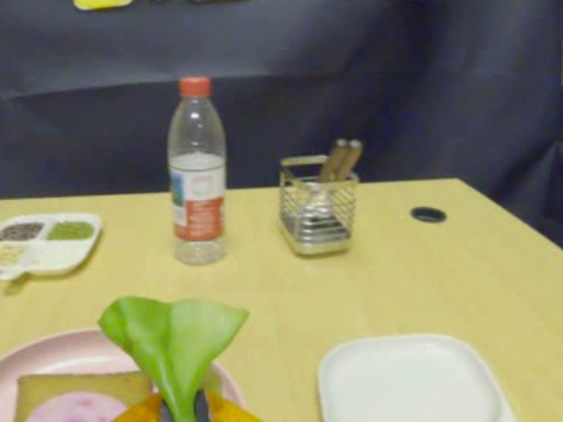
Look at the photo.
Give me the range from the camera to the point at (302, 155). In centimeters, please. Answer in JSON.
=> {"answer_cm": 88.7}
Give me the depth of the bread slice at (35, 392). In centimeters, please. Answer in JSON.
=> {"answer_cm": 26.0}
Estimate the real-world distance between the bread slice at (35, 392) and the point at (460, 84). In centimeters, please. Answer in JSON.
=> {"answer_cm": 96.2}
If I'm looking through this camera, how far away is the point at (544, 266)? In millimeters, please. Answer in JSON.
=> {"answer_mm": 505}
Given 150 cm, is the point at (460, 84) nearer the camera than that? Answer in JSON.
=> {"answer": true}
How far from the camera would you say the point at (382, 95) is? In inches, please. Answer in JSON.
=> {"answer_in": 34.3}
